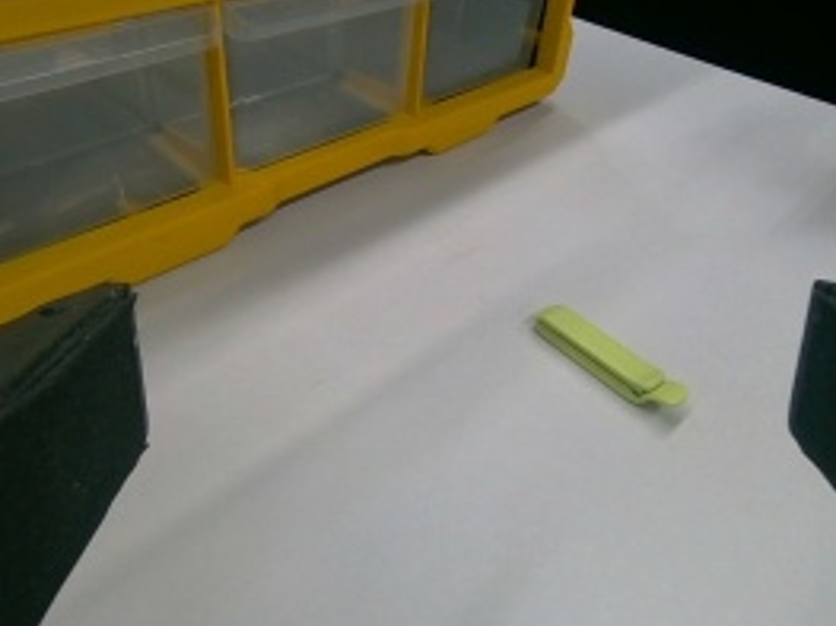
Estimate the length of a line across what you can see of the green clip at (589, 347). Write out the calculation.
Physical size ≈ 6.1 cm
Edges: (542, 314), (673, 405)
Apparent size = sqrt((673 - 542)^2 + (405 - 314)^2) = 160 px
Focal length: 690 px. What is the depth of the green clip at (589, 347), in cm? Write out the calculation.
Depth = focal length * physical size / apparent size = 690 * 6.1 / 160 = 26.3 cm
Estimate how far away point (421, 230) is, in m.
0.34
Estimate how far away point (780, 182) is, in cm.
40.7
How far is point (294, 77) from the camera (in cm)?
31.9
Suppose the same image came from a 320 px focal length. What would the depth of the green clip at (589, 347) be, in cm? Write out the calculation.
Depth = focal length * physical size / apparent size = 320 * 6.1 / 160 = 12.2 cm
